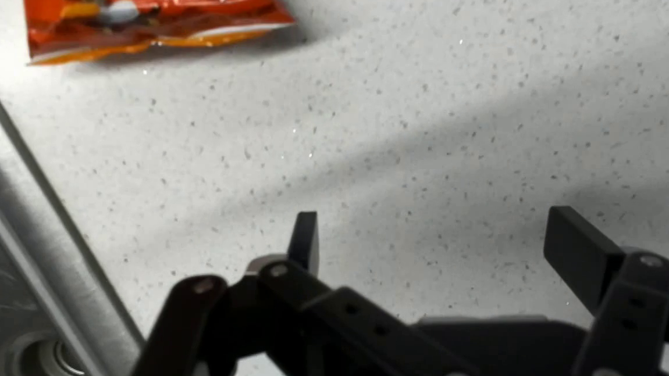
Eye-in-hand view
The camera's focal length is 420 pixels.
Can you see whether point (74, 216) or point (156, 333) is farther from the camera?
That's point (74, 216).
Give me the range from the camera to point (159, 32). In mm, please. Roughly is fine.
168 millimetres.
Can you measure point (201, 71) to point (156, 333), in mm? Roughly is fine.
Estimated: 148 millimetres.
Give me the range from the camera to point (505, 225). In mm, please. Roughly is fine.
219 millimetres or so.
